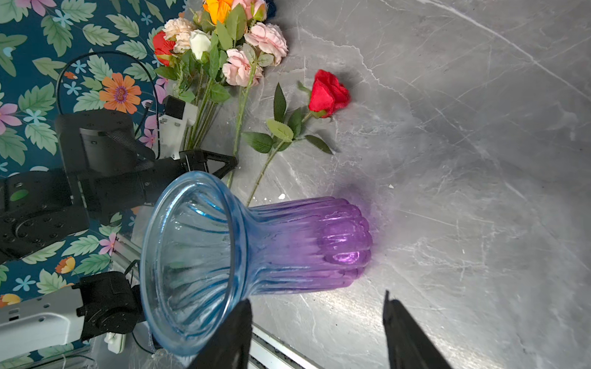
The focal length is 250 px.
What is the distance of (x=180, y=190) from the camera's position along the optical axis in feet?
0.584

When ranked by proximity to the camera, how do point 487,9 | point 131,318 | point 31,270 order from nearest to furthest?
point 487,9
point 131,318
point 31,270

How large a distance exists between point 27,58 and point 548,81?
35.71 inches

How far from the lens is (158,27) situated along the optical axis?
2.416 feet

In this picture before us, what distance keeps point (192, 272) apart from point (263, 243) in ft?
0.228

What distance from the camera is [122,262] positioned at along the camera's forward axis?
2.301ft

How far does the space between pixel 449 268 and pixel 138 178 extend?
1.297 ft

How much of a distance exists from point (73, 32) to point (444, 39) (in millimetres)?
796

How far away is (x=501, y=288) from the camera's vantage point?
8.83 inches

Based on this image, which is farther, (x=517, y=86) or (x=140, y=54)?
(x=140, y=54)

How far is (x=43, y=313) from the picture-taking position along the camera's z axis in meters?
0.382

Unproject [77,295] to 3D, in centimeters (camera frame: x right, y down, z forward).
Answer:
(-33.0, 15.7, 41.7)

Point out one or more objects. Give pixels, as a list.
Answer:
- blue-purple vase (291, 241)

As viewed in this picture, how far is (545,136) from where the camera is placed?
215mm

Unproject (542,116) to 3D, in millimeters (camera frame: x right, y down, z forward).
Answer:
(244, -62, 218)

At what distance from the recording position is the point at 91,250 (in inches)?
27.79

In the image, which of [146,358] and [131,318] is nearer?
[131,318]

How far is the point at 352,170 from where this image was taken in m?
0.334
